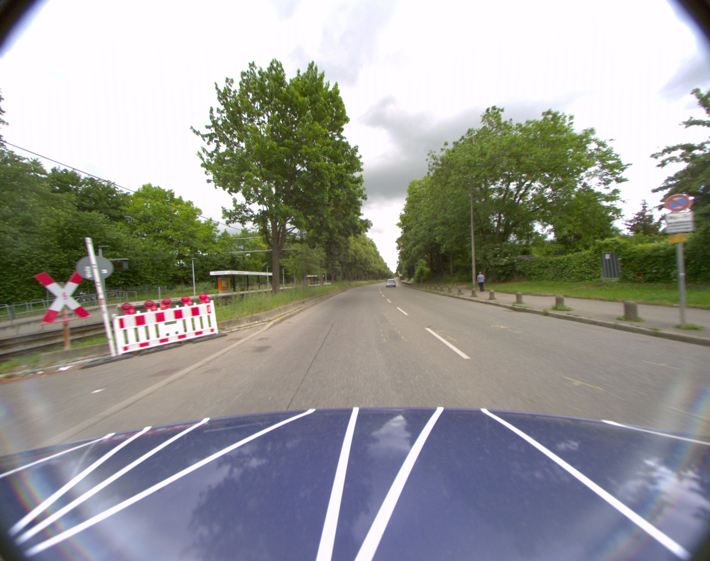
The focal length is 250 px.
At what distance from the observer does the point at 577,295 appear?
13.6 meters

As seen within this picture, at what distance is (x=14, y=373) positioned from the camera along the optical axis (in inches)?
233

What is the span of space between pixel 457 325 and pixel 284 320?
6548 millimetres

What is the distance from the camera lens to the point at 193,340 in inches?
275

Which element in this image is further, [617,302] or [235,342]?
[617,302]

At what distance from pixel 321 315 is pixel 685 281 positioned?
18218mm

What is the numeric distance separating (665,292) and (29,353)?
88.5 feet

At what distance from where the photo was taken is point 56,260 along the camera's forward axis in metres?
18.0

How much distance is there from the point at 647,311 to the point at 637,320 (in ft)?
12.6

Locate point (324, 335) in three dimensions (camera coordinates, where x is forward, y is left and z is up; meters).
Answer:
(7.52, 0.98, -1.58)

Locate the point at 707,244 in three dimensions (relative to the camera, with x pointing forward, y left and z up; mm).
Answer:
(10203, -14352, 1588)

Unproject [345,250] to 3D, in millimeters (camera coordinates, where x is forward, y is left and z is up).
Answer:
(34818, 1533, 4552)

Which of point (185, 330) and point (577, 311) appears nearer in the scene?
point (185, 330)

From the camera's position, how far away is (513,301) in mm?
14128

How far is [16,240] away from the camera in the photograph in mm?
17614

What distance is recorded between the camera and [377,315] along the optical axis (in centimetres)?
1150

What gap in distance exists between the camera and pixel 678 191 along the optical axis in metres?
11.0

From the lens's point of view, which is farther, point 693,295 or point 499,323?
point 693,295

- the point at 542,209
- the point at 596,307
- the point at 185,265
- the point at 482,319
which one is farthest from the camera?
the point at 185,265

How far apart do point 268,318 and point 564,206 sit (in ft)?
73.1

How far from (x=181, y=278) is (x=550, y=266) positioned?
45.9m

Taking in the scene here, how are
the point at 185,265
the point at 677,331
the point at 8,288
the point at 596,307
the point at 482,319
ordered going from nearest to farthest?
1. the point at 677,331
2. the point at 482,319
3. the point at 596,307
4. the point at 8,288
5. the point at 185,265

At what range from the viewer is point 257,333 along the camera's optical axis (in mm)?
7993
